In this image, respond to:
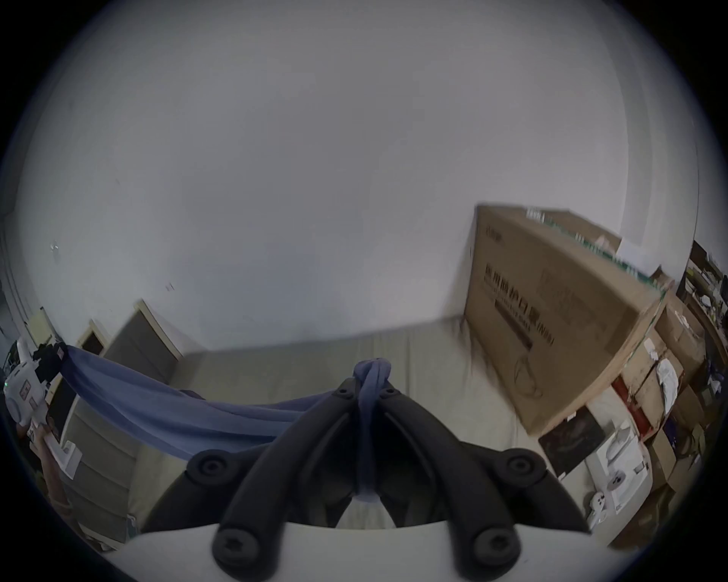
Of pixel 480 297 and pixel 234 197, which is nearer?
pixel 234 197

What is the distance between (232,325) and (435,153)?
0.99 metres

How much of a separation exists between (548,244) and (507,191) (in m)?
0.34

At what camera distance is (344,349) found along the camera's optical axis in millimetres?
809

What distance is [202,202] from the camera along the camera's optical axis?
0.52 m

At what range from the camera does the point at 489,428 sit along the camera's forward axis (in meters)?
0.47

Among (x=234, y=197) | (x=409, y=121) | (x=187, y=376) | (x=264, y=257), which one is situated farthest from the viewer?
(x=187, y=376)

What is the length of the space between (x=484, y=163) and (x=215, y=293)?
1.07m

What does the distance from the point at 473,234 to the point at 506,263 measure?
196 millimetres

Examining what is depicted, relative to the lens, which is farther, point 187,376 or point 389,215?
point 187,376

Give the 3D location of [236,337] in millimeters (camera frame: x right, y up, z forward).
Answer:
(-573, -206, 849)

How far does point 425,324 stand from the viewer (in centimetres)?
86.4

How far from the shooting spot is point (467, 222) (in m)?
0.66

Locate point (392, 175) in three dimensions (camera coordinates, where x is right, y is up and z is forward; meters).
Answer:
(0.082, 0.332, 0.558)

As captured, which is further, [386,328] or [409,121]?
[386,328]

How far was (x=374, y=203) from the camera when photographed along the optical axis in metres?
0.60

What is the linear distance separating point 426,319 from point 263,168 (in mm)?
824

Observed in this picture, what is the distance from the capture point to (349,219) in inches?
24.63

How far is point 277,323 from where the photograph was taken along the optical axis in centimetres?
82.5

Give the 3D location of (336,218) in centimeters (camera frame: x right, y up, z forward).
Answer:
(-8.1, 21.7, 61.9)

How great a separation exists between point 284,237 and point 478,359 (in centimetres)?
78.1

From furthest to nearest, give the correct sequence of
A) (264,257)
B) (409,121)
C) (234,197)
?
(264,257), (234,197), (409,121)

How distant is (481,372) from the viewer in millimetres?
631
